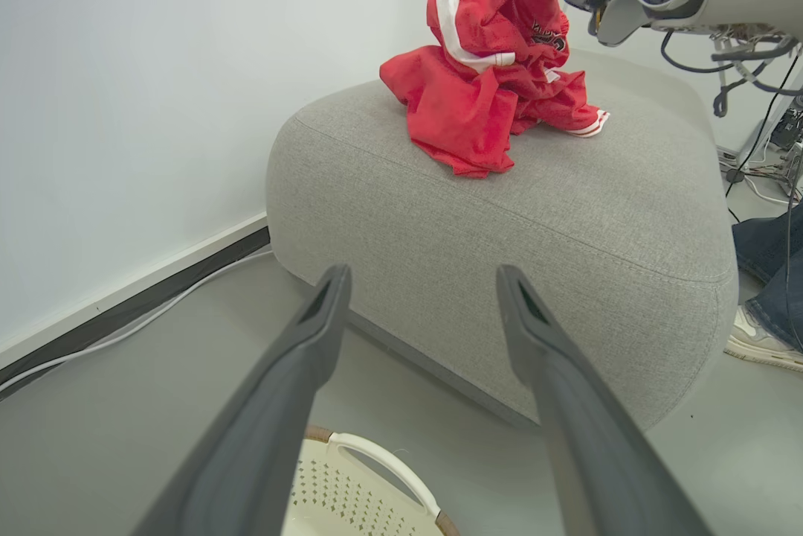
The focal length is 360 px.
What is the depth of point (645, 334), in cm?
28.6
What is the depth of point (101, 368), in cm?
44.2
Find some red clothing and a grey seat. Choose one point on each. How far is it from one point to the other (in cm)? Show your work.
Red clothing: at (471, 111), depth ~ 31.3 cm
Grey seat: at (531, 246), depth ~ 31.2 cm
Offset across the image ~ 12.8 cm
Depth offset = 31.3 - 31.2 = 0.1 cm
Distance = sqrt(offset across the image**2 + depth offset**2) = sqrt(12.8**2 + 0.1**2) = 12.8 cm
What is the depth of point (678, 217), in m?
0.312
